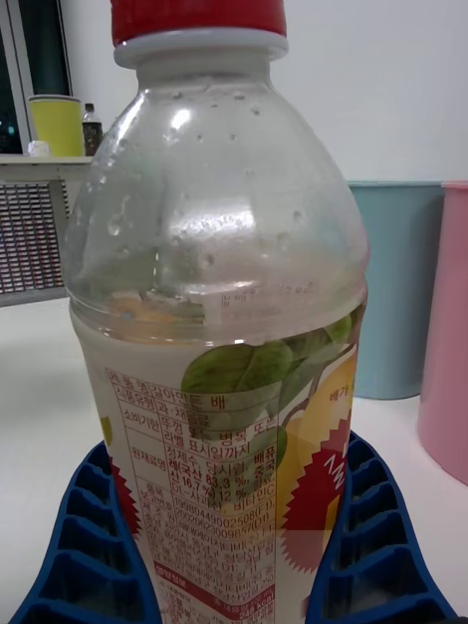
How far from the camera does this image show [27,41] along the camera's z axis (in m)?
2.73

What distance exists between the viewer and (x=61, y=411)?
40.5 cm

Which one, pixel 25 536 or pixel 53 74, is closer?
pixel 25 536

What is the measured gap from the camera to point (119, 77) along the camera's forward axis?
1583mm

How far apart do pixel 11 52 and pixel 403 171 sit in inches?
130.45

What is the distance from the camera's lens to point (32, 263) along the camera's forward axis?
2924 mm

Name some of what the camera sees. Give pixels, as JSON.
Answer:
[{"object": "bottle", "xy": [218, 320]}]

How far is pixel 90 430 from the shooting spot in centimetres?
37.2

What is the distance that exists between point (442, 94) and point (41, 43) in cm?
323.2

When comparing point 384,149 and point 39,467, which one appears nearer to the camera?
point 39,467

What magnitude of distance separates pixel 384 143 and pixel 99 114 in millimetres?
1877

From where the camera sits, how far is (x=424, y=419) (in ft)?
1.11

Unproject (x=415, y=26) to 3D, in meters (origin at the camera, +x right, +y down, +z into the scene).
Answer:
(0.234, -0.367, 0.501)

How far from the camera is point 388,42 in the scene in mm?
536

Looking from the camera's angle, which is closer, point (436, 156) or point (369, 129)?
point (436, 156)

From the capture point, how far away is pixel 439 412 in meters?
0.32

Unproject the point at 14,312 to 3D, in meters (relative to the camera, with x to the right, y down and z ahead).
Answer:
(-0.408, 0.001, 0.717)

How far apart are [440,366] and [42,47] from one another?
3470 mm
